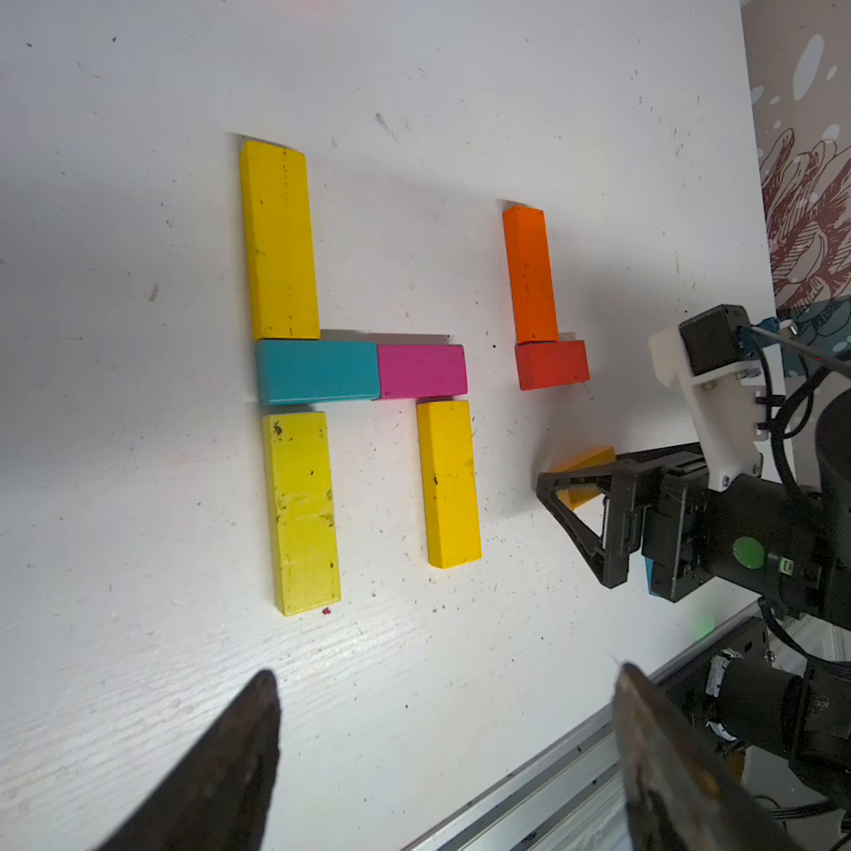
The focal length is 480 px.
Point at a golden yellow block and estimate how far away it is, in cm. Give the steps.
Pixel: (276, 205)
Edge pixels: (271, 145), (286, 337)
Apparent span = √((286 − 271)² + (337 − 145)²) = 193 px
Real span ≈ 8.8 cm
Distance from the camera = focal length × real span ÷ apparent span = 480 × 8.8 ÷ 193 = 21.9 cm
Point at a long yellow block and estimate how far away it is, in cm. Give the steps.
Pixel: (442, 418)
Edge pixels: (423, 486), (475, 482)
Apparent span = √((475 − 423)² + (486 − 482)²) = 52 px
Real span ≈ 3.1 cm
Distance from the camera = focal length × real span ÷ apparent span = 480 × 3.1 ÷ 52 = 28.6 cm
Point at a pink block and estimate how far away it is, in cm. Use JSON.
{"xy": [418, 370], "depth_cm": 27.0}
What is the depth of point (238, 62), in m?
0.239
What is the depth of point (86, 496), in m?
0.192
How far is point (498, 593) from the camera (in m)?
0.308
